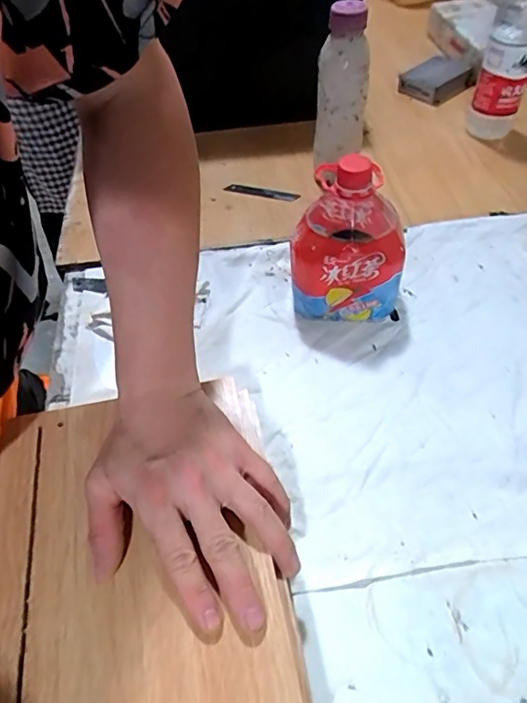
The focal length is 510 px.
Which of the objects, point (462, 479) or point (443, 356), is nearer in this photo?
point (462, 479)

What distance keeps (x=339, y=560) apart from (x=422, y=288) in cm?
29.7

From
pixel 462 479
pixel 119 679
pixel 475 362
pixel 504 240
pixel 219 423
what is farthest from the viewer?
pixel 504 240

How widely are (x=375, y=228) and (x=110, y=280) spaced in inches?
11.16

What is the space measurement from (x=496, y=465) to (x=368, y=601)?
0.499 ft

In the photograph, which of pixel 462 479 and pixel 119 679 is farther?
pixel 462 479

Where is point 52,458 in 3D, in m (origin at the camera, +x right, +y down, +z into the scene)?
(-0.156, 0.079, 0.377)

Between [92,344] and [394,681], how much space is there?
0.389 meters

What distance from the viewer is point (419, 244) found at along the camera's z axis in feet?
1.904

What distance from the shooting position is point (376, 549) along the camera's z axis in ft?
1.262

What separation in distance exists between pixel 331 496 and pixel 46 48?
0.355 meters

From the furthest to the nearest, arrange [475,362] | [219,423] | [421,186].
[421,186]
[475,362]
[219,423]

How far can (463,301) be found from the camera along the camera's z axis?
528mm

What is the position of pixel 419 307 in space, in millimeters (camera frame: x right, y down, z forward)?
(163, -46, 530)

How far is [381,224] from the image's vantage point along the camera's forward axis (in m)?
0.512

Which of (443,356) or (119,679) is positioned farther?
(443,356)

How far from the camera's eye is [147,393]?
35.4cm

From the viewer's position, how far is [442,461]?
0.422 metres

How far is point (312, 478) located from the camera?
0.422 meters

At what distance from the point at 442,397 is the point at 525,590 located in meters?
0.162

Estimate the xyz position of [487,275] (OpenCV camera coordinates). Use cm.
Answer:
(24.3, -8.3, 54.9)

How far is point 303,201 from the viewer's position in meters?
0.643

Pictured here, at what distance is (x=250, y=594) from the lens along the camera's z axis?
301mm
